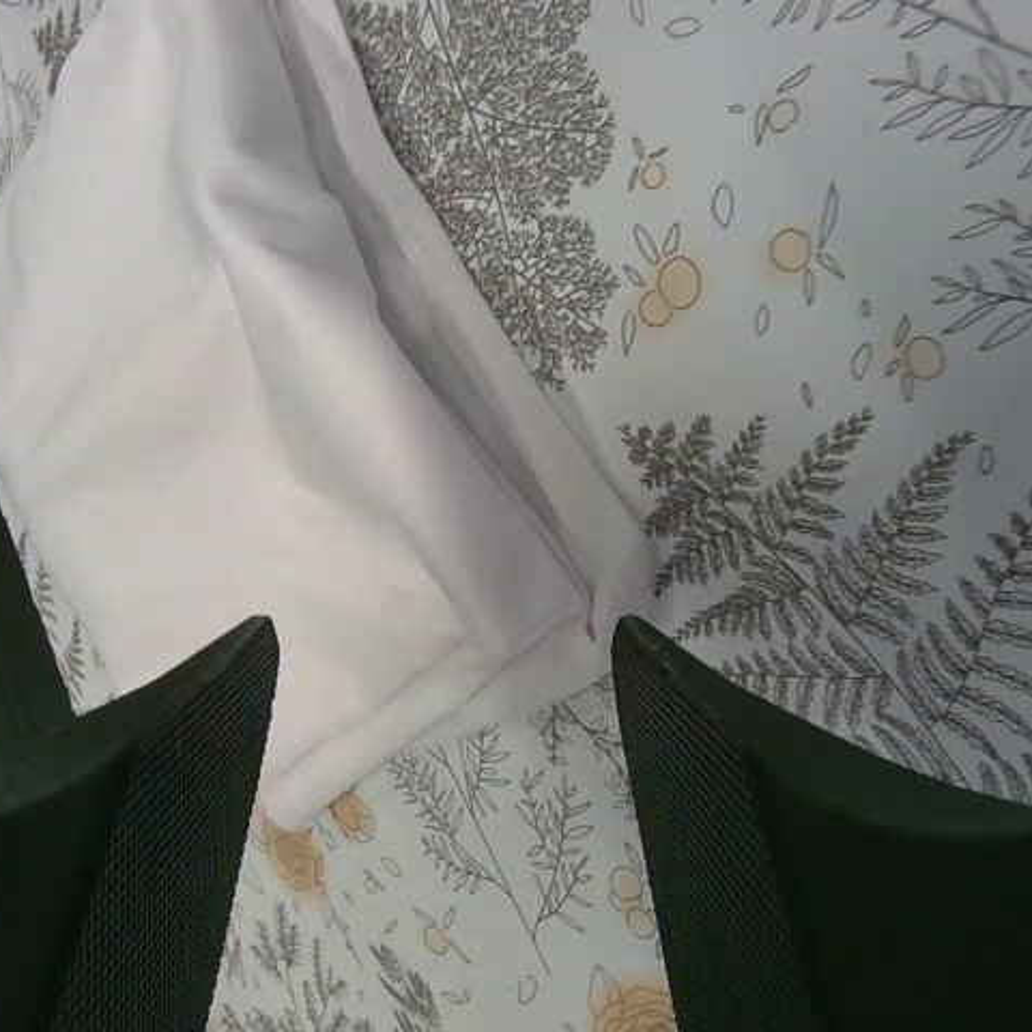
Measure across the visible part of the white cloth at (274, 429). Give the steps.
True size ≈ 22.1 cm
Edge pixels: (64, 73), (452, 730)
Apparent size = sqrt((452 - 64)^2 + (730 - 73)^2) = 763 px
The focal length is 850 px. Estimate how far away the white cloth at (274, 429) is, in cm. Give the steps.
Depth = focal length * true size / apparent size = 850 * 22.1 / 763 = 24.6 cm
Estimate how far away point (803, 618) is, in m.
0.18
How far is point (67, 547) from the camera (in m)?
0.28
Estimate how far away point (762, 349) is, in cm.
17.7
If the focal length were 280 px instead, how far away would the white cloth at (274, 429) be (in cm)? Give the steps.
Depth = focal length * true size / apparent size = 280 * 22.1 / 763 = 8.1 cm
